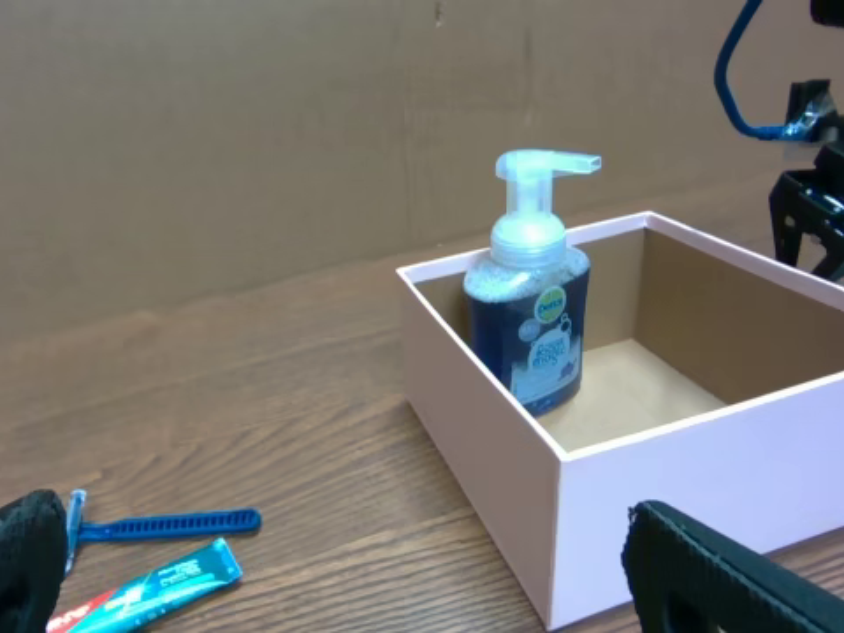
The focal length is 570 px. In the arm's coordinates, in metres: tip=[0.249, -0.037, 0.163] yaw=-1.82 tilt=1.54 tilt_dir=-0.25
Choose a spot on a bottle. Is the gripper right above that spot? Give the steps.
Bottle: pixel (526, 280)
Going straight down, the gripper lands: below the picture
Error right in the picture ≈ 0.091 m
Error up in the picture ≈ 0.222 m
Picture right, in the arm's axes = (cos(yaw), sin(yaw)) = (cos(-1.82), sin(-1.82)) = (-0.247, -0.969)
Picture up, in the arm's axes = (-sin(yaw), cos(yaw)) = (0.969, -0.247)
Move = error right × picture right + error up × picture up = 0.091 × (-0.247, -0.969) + 0.222 × (0.969, -0.247) = (0.193, -0.143) m
New position = tip + move = (0.249, -0.037) + (0.193, -0.143) = (0.442, -0.180) m
Distance to move = √(0.193² + (-0.143)²) = 0.240 m
Lined up (within 0.02 m)? 0.240 ≥ 0.02, so no
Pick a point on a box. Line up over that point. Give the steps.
Box: pixel (737, 419)
Going straight down, the gripper lands: below the picture
Error right in the picture ≈ 0.136 m
Error up in the picture ≈ 0.100 m
Picture right, in the arm's axes = (cos(yaw), sin(yaw)) = (cos(-1.82), sin(-1.82)) = (-0.247, -0.969)
Picture up, in the arm's axes = (-sin(yaw), cos(yaw)) = (0.969, -0.247)
Move = error right × picture right + error up × picture up = 0.136 × (-0.247, -0.969) + 0.100 × (0.969, -0.247) = (0.063, -0.156) m
New position = tip + move = (0.249, -0.037) + (0.063, -0.156) = (0.312, -0.193) m
Distance to move = √(0.063² + (-0.156)²) = 0.168 m
Already lined up (within 0.02 m)? 0.168 ≥ 0.02, so no
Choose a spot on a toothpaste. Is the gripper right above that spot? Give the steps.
Toothpaste: pixel (197, 574)
Going straight down, the gripper lands: below the picture
Error right in the picture ≈ -0.098 m
Error up in the picture ≈ 0.125 m
Picture right, in the arm's axes = (cos(yaw), sin(yaw)) = (cos(-1.82), sin(-1.82)) = (-0.247, -0.969)
Picture up, in the arm's axes = (-sin(yaw), cos(yaw)) = (0.969, -0.247)
Move = error right × picture right + error up × picture up = -0.098 × (-0.247, -0.969) + 0.125 × (0.969, -0.247) = (0.145, 0.064) m
New position = tip + move = (0.249, -0.037) + (0.145, 0.064) = (0.394, 0.027) m
Distance to move = √(0.145² + 0.064²) = 0.158 m
Lined up (within 0.02 m)? 0.158 ≥ 0.02, so no
